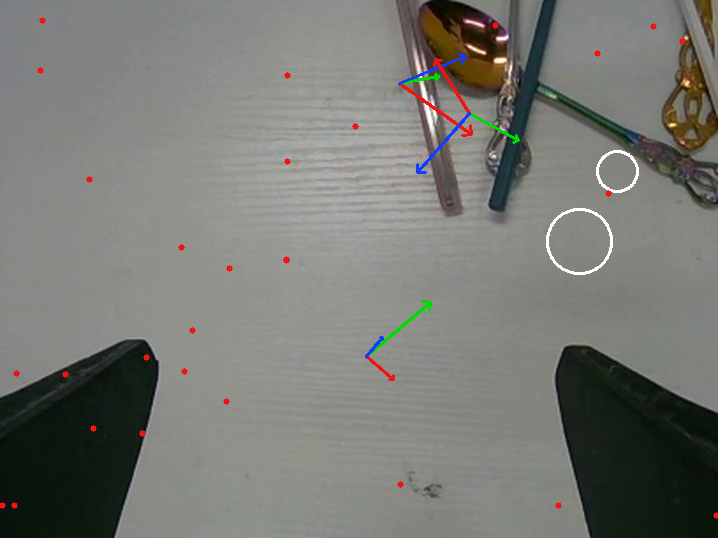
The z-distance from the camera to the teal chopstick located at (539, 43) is 31.3 cm.
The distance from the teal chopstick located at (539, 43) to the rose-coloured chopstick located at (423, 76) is 5.5 cm.
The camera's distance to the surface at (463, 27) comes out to 30.7 cm.
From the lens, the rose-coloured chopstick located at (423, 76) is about 32.0 cm away.
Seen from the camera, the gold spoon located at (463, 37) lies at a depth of 30.6 cm.
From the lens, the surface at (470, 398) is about 30.3 cm away.
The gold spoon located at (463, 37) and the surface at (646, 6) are 8.9 cm apart.
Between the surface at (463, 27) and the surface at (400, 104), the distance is 4.5 cm.
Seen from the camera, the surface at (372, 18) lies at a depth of 33.2 cm.
